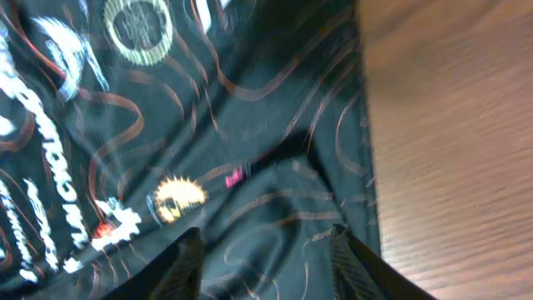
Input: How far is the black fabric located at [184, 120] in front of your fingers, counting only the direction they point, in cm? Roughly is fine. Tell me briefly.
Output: 9 cm ahead.
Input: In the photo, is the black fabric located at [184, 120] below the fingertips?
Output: No.
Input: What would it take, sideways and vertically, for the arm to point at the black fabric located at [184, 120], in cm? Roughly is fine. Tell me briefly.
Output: 5 cm left and 2 cm up, roughly.
